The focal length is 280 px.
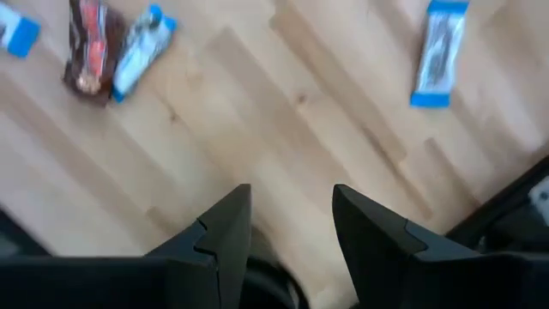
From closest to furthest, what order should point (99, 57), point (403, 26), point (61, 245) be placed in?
point (99, 57), point (403, 26), point (61, 245)

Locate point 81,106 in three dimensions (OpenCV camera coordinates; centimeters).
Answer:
(-17.5, -4.2, 25.4)

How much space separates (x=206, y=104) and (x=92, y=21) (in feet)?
0.353

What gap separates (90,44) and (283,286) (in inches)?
9.24

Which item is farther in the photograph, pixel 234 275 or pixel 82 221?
pixel 82 221

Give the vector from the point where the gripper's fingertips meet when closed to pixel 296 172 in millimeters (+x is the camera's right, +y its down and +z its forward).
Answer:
(12, 2, 165)

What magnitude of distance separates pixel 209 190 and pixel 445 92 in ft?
0.784

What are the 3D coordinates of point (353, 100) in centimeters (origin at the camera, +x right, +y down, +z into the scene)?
(7.6, -4.9, 26.4)

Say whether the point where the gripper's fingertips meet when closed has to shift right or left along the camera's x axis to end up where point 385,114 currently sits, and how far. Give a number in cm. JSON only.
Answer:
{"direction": "right", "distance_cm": 9.7}

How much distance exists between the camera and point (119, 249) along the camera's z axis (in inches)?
10.96

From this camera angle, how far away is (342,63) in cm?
25.8

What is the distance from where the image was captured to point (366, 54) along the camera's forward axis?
25.7 cm

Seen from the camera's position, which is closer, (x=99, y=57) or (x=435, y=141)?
(x=99, y=57)

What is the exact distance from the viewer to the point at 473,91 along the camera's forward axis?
268mm

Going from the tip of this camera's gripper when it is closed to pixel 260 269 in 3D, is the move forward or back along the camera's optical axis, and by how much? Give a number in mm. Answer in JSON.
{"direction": "forward", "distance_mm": 70}

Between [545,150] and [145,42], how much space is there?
39.6cm

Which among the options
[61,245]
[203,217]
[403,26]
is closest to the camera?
[203,217]

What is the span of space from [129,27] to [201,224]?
0.234 m

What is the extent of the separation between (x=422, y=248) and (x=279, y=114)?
21.3 cm

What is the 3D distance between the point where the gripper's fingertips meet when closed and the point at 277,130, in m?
0.162

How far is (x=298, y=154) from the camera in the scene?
0.271m

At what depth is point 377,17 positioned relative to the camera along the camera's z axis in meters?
0.252

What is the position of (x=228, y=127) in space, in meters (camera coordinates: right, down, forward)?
(-0.042, -0.023, 0.263)

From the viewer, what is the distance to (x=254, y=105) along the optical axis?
261 mm

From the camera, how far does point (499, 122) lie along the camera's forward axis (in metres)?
0.274

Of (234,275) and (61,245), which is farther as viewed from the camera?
(61,245)

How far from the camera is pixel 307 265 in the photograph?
0.291m
